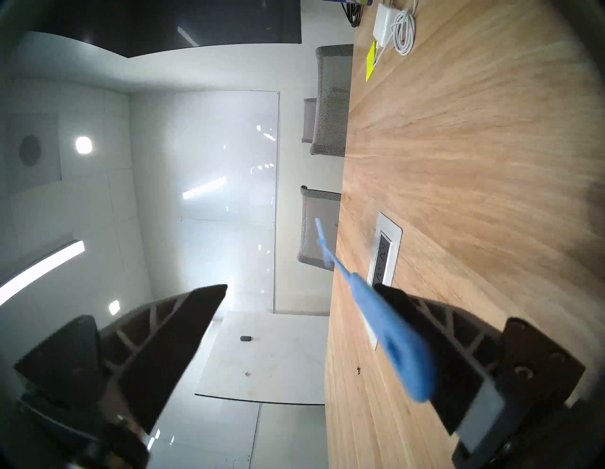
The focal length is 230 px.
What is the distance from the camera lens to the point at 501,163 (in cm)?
15.8

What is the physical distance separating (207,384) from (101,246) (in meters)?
1.859

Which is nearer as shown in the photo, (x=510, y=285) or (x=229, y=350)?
(x=510, y=285)

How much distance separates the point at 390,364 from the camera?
1.136ft

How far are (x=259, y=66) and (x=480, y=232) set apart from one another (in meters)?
2.035

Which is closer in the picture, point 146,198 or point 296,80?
point 296,80

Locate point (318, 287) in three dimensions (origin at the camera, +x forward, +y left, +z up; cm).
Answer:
(312.4, -26.0, -79.8)

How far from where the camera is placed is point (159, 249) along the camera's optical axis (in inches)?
119.59

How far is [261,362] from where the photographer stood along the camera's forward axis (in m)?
2.346

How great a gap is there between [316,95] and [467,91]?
2.499 m

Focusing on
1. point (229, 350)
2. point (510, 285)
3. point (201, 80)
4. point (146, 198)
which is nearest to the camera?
point (510, 285)

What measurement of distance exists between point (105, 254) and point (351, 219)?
287.3 cm

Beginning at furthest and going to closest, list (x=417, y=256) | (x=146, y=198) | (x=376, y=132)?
(x=146, y=198)
(x=376, y=132)
(x=417, y=256)

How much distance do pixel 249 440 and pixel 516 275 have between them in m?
2.517

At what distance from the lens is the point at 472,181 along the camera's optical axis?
0.642 ft

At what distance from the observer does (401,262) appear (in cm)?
34.4

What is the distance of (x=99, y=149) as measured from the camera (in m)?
2.095

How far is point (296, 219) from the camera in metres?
2.823

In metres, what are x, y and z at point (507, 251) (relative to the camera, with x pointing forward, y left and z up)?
(0.150, -0.157, -0.017)

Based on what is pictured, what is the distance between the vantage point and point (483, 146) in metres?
0.178

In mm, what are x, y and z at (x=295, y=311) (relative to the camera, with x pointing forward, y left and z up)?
(3271, 57, -1186)

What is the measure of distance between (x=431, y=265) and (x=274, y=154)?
8.314 feet

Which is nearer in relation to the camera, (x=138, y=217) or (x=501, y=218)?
(x=501, y=218)
